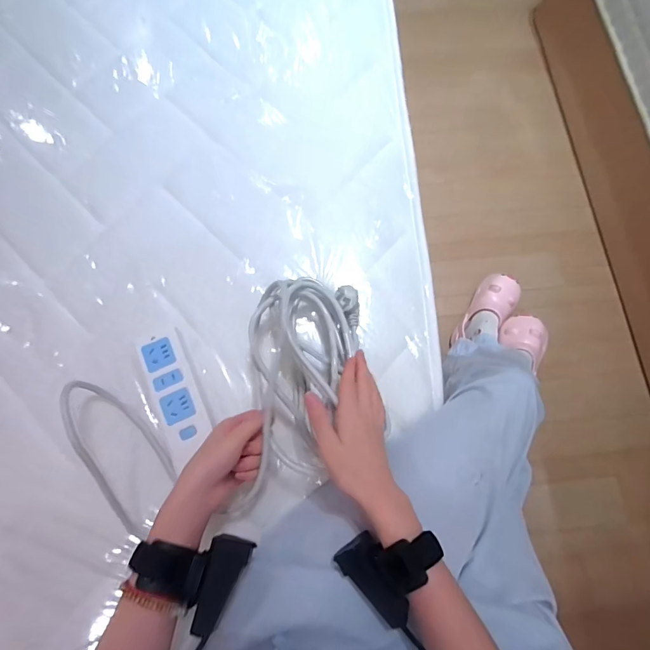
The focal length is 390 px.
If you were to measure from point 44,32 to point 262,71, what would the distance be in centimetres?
36.2

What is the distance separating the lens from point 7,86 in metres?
0.599

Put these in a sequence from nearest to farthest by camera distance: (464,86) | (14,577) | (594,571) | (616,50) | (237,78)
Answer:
1. (14,577)
2. (237,78)
3. (594,571)
4. (616,50)
5. (464,86)

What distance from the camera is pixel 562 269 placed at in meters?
1.061

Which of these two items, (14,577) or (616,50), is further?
(616,50)

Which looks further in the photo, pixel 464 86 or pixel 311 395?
pixel 464 86

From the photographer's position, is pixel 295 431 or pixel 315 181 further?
pixel 315 181

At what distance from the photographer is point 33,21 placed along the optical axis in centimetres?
63.1

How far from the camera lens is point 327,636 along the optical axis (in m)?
0.348

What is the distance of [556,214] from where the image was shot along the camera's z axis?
1.110 meters

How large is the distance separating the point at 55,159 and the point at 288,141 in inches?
13.79

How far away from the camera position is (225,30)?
2.096ft

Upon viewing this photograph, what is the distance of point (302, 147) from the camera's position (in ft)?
1.888

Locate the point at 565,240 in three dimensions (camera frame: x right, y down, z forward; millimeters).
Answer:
(673, -236, 1085)

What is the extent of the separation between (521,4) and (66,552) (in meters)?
1.921

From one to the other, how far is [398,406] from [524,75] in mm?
1291

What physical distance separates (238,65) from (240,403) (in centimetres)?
53.1

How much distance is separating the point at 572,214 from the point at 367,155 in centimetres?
82.4

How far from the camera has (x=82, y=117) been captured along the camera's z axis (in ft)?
1.956

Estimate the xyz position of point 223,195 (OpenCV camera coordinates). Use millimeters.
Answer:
(-142, -181, 544)

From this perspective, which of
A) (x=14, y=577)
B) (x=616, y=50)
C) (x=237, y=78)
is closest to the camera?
(x=14, y=577)

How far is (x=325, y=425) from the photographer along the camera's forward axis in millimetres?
367

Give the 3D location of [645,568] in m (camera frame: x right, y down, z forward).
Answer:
(0.729, 0.554, 0.881)
